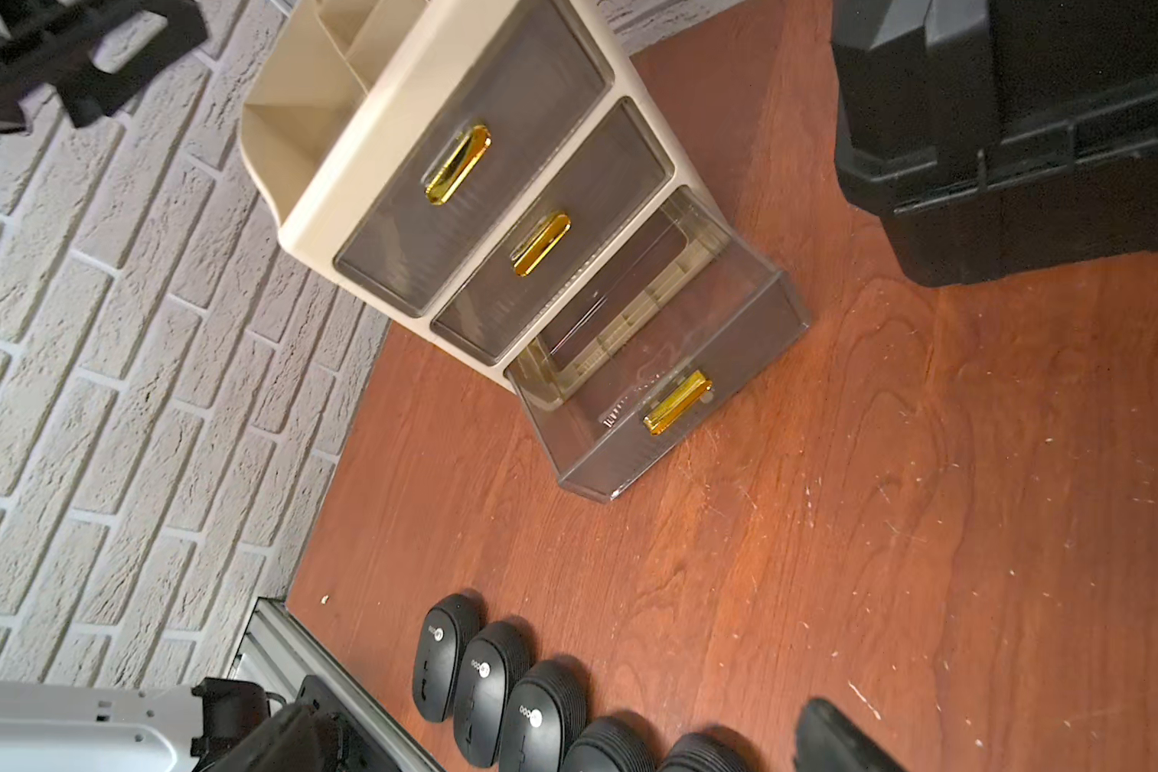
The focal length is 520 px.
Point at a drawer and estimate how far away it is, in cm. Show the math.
Position in the image: (539, 76)
Opposite edges: (431, 122), (522, 188)
Span in the image = √((522 − 431)² + (188 − 122)²) = 112 px
Physical span ≈ 6.3 cm
Distance = focal length × physical span / span in the image = 520 × 6.3 / 112 = 29.2 cm
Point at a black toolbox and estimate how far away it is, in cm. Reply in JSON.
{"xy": [1060, 125], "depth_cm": 18.3}
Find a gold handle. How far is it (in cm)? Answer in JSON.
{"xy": [473, 140], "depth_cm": 29.7}
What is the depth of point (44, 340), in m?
0.546
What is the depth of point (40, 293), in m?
0.540
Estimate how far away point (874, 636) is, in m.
0.269
